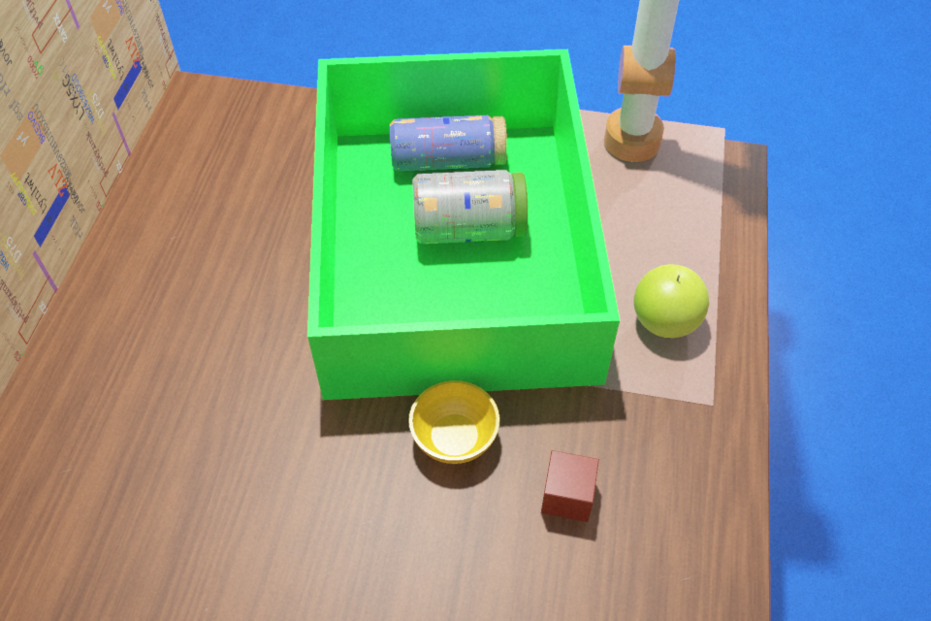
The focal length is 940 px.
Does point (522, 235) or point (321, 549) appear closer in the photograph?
point (321, 549)

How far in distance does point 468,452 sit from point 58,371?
1.487 ft

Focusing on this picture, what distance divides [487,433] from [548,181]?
1.199ft

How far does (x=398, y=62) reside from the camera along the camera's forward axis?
3.704ft

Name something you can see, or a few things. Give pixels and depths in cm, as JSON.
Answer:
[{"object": "cube", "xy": [570, 486], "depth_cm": 89.0}]

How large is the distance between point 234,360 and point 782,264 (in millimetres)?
1392

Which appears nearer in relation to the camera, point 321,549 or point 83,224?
point 321,549

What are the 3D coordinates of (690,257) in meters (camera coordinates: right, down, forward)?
(0.264, -0.062, 1.108)

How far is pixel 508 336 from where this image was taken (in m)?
0.920

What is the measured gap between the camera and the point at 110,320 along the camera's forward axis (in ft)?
3.465

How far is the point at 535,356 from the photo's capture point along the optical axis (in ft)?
3.128

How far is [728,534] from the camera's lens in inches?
35.88

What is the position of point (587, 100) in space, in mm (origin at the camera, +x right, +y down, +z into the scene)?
(302, -521, 2343)

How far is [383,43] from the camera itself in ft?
8.098

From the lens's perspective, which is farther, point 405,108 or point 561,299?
point 405,108

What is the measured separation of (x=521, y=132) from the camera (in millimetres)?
1224

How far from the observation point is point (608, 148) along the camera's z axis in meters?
1.201

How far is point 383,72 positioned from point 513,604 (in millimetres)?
636
